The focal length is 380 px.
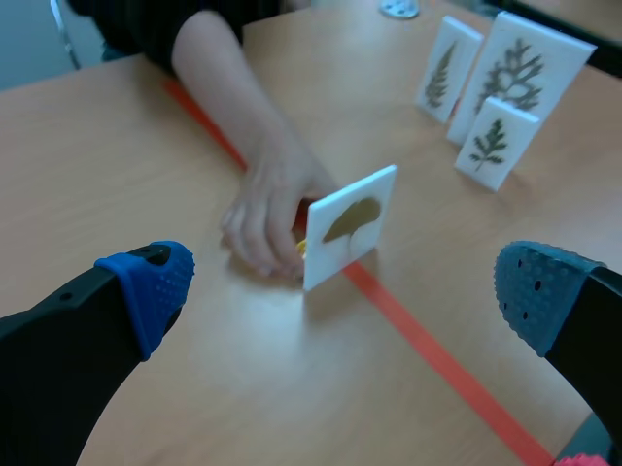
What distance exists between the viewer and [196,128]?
1.536 ft

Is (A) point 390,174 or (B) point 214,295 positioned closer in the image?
(A) point 390,174

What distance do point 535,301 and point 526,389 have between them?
0.25m

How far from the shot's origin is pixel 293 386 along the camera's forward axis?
0.947ft

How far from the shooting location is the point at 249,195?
35.0cm

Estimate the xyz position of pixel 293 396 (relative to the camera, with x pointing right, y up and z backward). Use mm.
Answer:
(-16, -116, -285)

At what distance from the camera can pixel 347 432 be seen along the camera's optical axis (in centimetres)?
27.1

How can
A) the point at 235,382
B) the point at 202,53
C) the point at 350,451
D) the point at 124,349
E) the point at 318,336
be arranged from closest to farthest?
1. the point at 124,349
2. the point at 350,451
3. the point at 235,382
4. the point at 318,336
5. the point at 202,53

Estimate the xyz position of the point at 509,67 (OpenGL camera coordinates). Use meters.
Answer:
(0.202, 0.180, -0.392)

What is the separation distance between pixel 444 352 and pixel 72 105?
0.52 meters

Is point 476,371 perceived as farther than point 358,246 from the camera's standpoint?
No

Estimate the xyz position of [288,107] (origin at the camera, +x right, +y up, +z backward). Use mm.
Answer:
(-35, 178, -507)

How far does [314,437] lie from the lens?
269 mm

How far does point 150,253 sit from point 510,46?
1.381ft

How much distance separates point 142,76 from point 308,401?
0.49 meters

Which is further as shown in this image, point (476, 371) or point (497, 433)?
point (476, 371)

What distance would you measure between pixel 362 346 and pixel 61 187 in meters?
0.35

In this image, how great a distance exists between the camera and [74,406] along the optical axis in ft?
0.24

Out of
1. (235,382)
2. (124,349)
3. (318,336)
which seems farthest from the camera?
(318,336)

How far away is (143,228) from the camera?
1.219ft

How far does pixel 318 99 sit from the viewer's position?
523 mm

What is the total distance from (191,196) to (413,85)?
365 millimetres

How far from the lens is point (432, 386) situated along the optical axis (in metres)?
0.29
